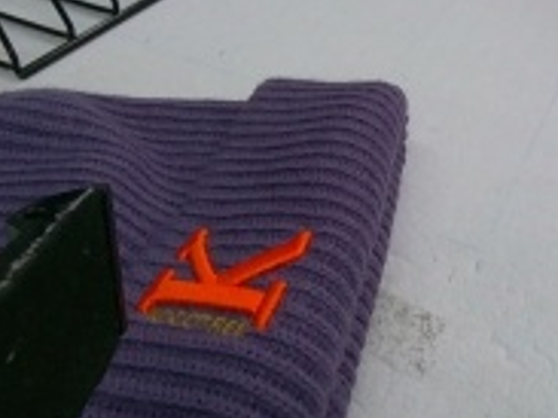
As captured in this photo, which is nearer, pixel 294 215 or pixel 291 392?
pixel 291 392

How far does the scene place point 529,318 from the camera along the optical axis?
19.6 cm

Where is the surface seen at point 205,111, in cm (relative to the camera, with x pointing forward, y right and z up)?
(23.9, -2.6, 3.5)

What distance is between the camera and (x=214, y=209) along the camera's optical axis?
0.186 meters

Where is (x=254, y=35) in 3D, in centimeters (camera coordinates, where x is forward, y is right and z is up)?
(32.4, -1.1, 8.5)

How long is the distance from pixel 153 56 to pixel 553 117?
0.592 feet

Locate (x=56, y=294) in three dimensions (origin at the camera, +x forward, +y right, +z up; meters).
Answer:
(0.080, -0.026, -0.010)

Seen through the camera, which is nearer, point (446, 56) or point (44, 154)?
point (44, 154)

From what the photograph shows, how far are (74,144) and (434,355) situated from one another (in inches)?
5.05

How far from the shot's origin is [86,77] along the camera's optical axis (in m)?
0.297

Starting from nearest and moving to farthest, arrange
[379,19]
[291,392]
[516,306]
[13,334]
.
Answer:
1. [13,334]
2. [291,392]
3. [516,306]
4. [379,19]

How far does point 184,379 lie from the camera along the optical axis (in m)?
0.142

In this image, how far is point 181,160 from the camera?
8.79 inches

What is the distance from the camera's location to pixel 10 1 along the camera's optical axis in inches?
13.88

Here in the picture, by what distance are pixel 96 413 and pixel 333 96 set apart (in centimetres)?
12.9

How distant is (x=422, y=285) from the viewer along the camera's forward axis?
8.13 inches

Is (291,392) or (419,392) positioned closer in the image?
(291,392)

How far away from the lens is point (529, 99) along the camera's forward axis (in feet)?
0.923

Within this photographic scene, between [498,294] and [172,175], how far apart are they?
0.110 metres

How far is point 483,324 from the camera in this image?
0.637 ft

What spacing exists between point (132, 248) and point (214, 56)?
0.498 ft

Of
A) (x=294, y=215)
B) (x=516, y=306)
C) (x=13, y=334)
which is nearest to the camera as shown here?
(x=13, y=334)

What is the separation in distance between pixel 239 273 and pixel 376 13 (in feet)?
0.731
